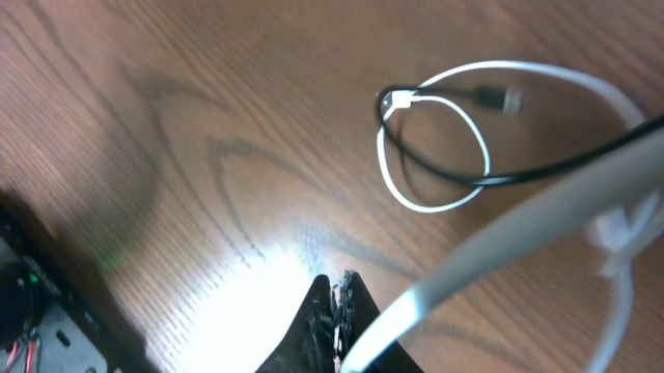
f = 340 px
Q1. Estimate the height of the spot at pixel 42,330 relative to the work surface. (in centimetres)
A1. 2.9

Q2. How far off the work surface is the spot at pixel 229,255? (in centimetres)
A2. 0.0

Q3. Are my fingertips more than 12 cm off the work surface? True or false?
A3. true

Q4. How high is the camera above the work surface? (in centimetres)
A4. 26.2

